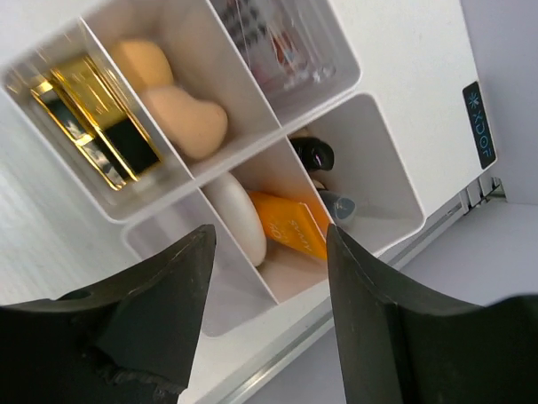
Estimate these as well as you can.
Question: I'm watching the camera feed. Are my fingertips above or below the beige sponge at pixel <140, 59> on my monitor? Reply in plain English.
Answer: The fingertips appear below the beige sponge at pixel <140, 59> in the picture.

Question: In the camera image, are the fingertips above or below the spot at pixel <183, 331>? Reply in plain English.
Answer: In the camera image, the fingertips are above the spot at pixel <183, 331>.

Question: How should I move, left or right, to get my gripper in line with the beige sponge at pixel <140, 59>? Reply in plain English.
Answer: Should be left.

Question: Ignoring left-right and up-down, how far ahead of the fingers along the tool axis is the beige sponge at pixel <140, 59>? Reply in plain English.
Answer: 0.119 m.

